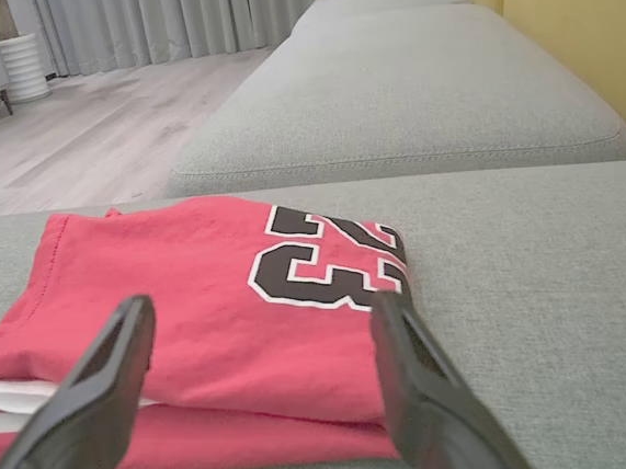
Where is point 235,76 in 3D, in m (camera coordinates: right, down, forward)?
(-0.424, -0.855, 2.939)

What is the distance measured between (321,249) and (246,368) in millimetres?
74

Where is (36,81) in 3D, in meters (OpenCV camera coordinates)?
(-1.685, -0.939, 3.184)

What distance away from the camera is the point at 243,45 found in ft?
12.16

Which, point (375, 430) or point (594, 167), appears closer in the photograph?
point (375, 430)

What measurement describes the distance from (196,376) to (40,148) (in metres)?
2.28

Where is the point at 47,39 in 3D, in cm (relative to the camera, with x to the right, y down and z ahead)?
(-191.6, -141.3, 379.0)

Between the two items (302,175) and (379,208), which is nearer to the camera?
(379,208)

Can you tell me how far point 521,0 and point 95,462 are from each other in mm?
1414

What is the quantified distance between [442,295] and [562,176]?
0.20 meters

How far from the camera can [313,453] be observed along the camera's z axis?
7.53 inches

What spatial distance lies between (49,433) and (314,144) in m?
0.58

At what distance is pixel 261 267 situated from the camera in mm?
245

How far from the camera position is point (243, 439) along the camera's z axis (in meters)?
0.20

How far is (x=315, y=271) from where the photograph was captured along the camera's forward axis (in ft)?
0.79

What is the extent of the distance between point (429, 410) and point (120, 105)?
2891 millimetres

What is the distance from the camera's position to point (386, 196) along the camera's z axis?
0.41 m

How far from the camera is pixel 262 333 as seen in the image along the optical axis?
0.22m

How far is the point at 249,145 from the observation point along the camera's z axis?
2.159 feet

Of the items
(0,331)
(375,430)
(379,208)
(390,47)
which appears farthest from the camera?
(390,47)

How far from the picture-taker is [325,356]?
0.21 m

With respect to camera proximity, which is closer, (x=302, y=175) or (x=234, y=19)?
(x=302, y=175)

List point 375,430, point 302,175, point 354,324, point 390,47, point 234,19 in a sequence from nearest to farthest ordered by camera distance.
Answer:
point 375,430
point 354,324
point 302,175
point 390,47
point 234,19
